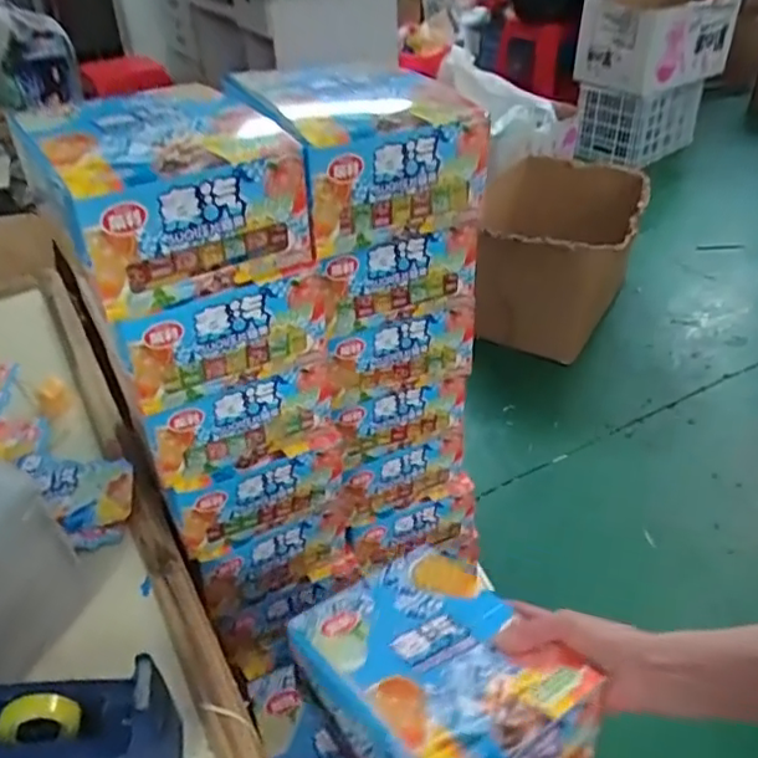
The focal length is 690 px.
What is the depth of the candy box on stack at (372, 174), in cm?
56.5
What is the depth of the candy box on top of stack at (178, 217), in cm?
50.9
